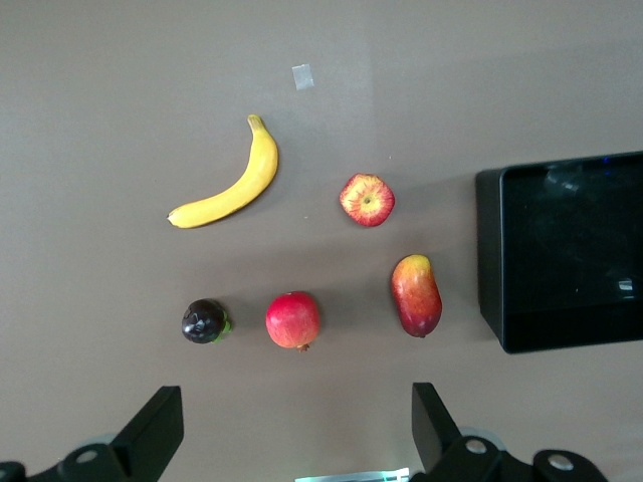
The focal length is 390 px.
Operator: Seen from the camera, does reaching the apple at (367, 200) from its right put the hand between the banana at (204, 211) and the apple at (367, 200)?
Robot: no
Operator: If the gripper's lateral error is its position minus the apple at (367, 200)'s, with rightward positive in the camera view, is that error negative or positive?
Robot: negative
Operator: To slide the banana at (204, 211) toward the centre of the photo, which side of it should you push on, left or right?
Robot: left
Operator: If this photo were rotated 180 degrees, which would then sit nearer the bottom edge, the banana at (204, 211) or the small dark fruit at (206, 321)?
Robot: the banana
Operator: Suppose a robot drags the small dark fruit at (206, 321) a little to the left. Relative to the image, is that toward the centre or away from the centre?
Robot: away from the centre
